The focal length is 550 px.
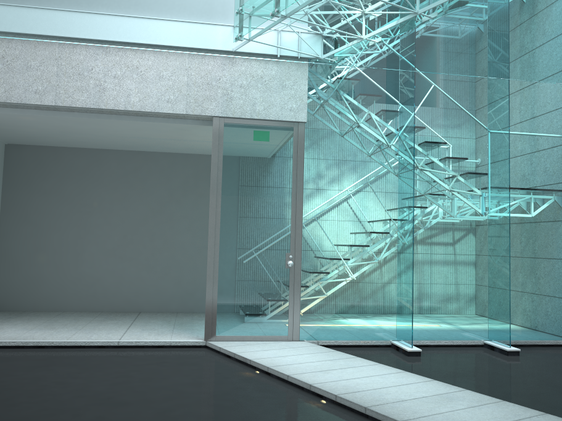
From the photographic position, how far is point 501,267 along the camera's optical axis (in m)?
5.16

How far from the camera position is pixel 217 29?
6.54 ft

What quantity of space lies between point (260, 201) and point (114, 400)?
2.33 metres

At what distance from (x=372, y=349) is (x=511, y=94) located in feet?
9.67

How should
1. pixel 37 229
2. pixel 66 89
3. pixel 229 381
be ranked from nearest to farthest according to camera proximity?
pixel 229 381, pixel 66 89, pixel 37 229

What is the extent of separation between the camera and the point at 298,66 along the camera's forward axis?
204 inches

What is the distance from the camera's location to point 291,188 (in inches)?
202

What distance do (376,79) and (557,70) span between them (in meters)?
3.21

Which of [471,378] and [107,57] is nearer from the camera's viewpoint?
[471,378]

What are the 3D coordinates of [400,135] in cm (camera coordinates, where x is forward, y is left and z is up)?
(527, -116, 72)

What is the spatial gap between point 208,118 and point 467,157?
2.58 metres

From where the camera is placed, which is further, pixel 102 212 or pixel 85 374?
pixel 102 212

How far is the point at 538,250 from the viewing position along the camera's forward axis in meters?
5.50

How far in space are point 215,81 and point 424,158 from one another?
2151 mm

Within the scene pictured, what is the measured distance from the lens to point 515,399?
3499 mm

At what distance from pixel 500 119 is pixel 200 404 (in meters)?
3.86

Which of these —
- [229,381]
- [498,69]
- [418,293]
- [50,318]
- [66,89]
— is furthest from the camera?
[50,318]

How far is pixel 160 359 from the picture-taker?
14.5 feet

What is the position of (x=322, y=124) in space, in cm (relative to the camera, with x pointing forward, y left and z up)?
(521, -40, 82)

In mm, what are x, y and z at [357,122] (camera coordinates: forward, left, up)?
(5271, -741, 855)

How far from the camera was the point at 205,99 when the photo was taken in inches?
198

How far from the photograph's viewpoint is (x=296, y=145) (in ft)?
16.9
